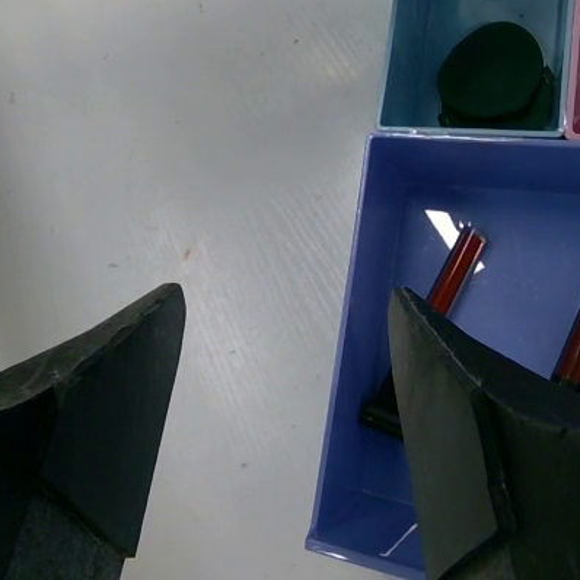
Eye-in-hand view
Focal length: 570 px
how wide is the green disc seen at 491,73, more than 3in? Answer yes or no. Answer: no
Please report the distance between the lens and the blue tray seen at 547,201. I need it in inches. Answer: 11in
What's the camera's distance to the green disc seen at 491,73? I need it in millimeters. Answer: 282mm
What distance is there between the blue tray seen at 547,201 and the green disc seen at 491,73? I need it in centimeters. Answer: 7cm
